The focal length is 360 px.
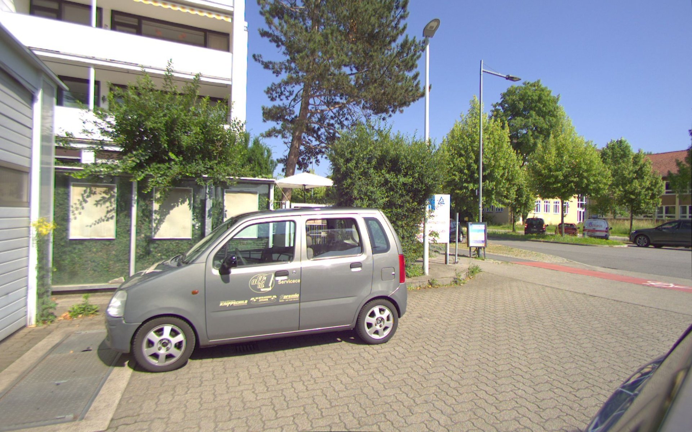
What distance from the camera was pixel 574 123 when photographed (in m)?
24.4

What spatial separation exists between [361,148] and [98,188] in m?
4.66

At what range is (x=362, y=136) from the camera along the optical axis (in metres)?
7.07

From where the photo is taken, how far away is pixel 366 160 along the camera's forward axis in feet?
23.5

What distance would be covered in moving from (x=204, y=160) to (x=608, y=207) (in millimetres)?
58157

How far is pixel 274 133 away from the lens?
520 inches

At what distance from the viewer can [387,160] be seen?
7.36 meters

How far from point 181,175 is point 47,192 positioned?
1.82m

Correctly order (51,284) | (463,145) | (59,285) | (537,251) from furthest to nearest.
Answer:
1. (463,145)
2. (537,251)
3. (59,285)
4. (51,284)

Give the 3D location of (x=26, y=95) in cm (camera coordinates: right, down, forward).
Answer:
(-402, -143, 456)

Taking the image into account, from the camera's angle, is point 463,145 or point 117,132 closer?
point 117,132

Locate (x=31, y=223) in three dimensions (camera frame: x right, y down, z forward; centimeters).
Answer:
(-405, 14, 468)

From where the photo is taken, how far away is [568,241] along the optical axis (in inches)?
900

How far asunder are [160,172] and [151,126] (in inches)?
29.0

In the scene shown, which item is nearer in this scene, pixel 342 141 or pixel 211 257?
pixel 211 257

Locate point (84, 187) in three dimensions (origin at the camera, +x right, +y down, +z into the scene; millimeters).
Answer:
(-4127, -376, 5738)

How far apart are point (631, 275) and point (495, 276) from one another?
504 centimetres

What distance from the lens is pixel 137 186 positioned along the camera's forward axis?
5946 millimetres

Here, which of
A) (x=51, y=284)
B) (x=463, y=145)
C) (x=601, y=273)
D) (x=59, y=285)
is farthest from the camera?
(x=463, y=145)

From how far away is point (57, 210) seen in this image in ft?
18.5

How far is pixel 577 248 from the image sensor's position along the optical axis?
19710 millimetres

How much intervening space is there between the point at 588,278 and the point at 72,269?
37.0 feet

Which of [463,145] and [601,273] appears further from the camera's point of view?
[463,145]
